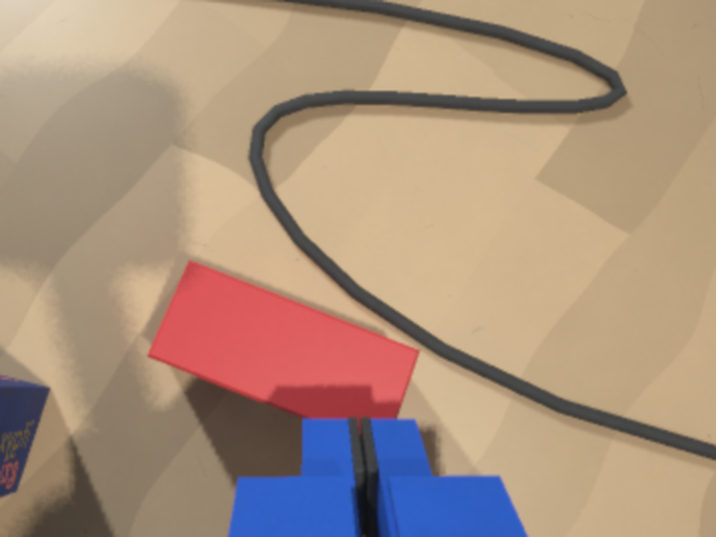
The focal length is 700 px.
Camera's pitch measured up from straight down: 12°
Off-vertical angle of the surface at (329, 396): 90°
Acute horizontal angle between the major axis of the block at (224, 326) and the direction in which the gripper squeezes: 21°
